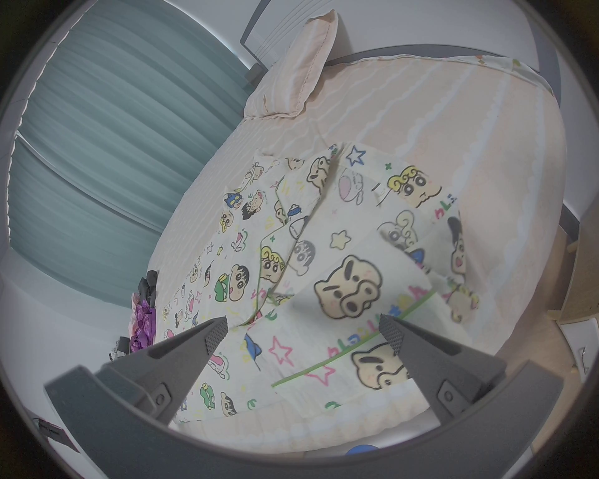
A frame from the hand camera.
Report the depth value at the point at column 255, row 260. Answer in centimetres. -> Approx. 21.7 cm
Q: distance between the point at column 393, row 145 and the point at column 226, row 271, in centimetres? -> Approx. 31.5 cm
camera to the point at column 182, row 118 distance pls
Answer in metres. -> Approx. 0.956 m
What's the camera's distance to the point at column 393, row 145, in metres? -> Approx. 0.172 m
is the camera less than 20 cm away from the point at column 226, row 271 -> No
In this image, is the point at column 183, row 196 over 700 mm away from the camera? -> Yes
